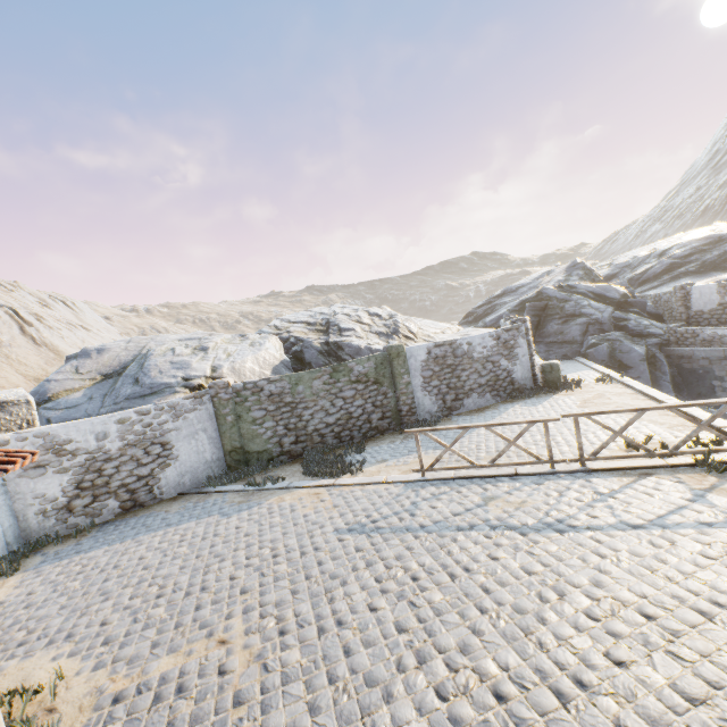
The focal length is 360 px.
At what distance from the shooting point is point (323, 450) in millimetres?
12758

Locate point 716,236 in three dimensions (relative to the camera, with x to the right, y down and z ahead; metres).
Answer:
(26.37, -9.47, 27.17)

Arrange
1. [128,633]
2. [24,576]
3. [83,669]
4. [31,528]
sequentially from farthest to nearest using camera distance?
[31,528]
[24,576]
[128,633]
[83,669]

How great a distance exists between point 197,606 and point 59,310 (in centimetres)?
7303

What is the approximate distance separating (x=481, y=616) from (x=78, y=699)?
511cm

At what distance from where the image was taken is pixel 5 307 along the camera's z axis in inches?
1282

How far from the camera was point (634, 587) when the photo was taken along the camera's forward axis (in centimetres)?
454

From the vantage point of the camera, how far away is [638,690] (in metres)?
3.39

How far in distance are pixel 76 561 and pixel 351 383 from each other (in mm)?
8728

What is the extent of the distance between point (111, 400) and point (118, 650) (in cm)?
955

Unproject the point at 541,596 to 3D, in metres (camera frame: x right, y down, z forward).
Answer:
(2.29, 3.01, 4.69)

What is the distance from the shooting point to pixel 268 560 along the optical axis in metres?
6.75

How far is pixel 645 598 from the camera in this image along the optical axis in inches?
172

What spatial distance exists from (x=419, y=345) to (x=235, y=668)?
36.6 ft

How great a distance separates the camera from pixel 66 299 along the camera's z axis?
65625 millimetres

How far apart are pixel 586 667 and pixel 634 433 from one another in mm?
7311

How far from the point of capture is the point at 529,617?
4.41m

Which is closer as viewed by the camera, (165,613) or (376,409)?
(165,613)

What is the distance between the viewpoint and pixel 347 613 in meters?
5.05

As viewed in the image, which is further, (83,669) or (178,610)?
(178,610)

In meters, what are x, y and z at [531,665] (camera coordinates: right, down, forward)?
(1.76, 3.18, 3.83)

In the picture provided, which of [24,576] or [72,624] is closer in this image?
[72,624]

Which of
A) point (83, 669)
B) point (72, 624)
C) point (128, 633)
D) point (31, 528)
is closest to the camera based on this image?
point (83, 669)
